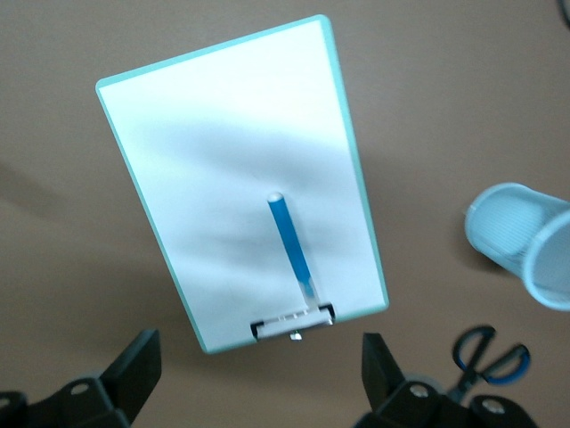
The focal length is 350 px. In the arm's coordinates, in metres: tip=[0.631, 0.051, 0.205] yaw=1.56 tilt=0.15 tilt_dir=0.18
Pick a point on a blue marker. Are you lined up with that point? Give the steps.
Blue marker: pixel (276, 200)
Spot straight below the gripper: (268, 222)
Error right in the picture ~ 0.009 m
Error up in the picture ~ 0.026 m
Picture right, in the arm's axes = (cos(yaw), sin(yaw)) = (cos(1.56), sin(1.56)) = (0.011, 1.000)
Picture up, in the arm's axes = (-sin(yaw), cos(yaw)) = (-1.000, 0.011)
Move = error right * picture right + error up * picture up = 0.009 * (0.011, 1.000) + 0.026 * (-1.000, 0.011) = (-0.026, 0.009) m
Target = tip + move = (0.631, 0.051) + (-0.026, 0.009) = (0.605, 0.060) m
Length of the move = sqrt((-0.026)**2 + 0.009**2) = 0.028 m
Lined up (within 0.02 m)? 0.028 >= 0.02, so no
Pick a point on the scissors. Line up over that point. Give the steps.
Scissors: pixel (519, 352)
Spot straight below the gripper: (268, 222)
Error right in the picture ~ 0.300 m
Error up in the picture ~ -0.172 m
Picture right, in the arm's axes = (cos(yaw), sin(yaw)) = (cos(1.56), sin(1.56)) = (0.011, 1.000)
Picture up, in the arm's axes = (-sin(yaw), cos(yaw)) = (-1.000, 0.011)
Move = error right * picture right + error up * picture up = 0.300 * (0.011, 1.000) + (-0.172) * (-1.000, 0.011) = (0.175, 0.298) m
Target = tip + move = (0.631, 0.051) + (0.175, 0.298) = (0.806, 0.349) m
Length of the move = sqrt(0.175**2 + 0.298**2) = 0.346 m
Lined up before moving (within 0.02 m)? 0.346 >= 0.02, so no
